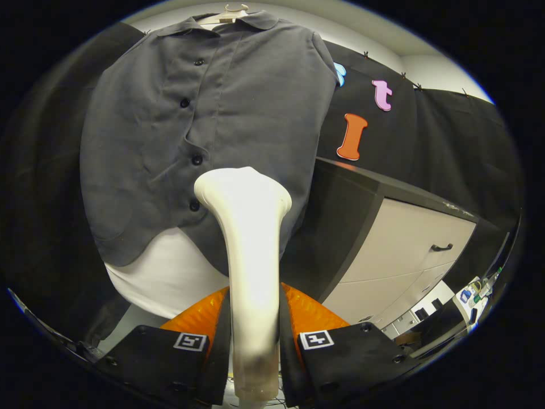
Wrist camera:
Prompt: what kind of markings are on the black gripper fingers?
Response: black and white square tags

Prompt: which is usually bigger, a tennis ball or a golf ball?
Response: a tennis ball

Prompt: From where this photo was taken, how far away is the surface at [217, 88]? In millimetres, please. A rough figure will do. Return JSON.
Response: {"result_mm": 231}

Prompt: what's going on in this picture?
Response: a gripper is holding a white handheld tool in front of a dark grey button-up shirt on a hanger, with a cabinet and some colourful letters behind.

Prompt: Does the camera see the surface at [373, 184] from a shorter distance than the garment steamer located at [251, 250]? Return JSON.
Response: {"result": false}

